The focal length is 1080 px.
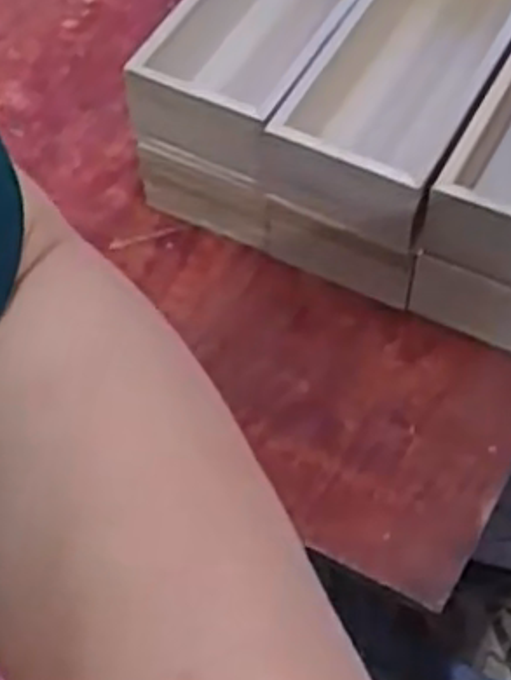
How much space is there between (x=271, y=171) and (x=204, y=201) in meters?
0.08

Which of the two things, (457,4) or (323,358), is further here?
(457,4)

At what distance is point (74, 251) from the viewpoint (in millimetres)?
256

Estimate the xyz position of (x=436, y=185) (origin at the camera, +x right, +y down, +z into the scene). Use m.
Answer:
(0.102, -0.087, 0.607)

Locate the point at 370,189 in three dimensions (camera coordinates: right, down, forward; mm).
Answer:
(67, -88, 633)

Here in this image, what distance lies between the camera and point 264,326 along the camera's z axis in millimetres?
723

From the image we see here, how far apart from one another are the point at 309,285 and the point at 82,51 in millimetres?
319

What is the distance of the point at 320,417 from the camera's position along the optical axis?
0.68 meters

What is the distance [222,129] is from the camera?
0.66 metres

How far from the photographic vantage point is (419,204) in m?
0.62

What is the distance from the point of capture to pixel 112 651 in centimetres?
20.5

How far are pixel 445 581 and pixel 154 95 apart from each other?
0.35 meters

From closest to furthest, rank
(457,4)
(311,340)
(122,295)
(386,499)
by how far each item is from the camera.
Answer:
(122,295) → (386,499) → (311,340) → (457,4)

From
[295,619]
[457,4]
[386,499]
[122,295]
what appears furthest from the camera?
[457,4]

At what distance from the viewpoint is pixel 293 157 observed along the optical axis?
0.65m

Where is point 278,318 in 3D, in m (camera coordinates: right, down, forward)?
(0.015, -0.015, 0.725)

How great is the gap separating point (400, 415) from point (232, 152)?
0.20 m

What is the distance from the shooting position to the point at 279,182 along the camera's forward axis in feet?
2.21

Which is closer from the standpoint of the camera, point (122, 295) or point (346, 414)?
point (122, 295)

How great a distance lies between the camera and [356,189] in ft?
2.10

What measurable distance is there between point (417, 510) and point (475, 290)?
0.465ft

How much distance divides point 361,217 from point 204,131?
0.371 feet

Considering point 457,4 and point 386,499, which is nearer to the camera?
point 386,499
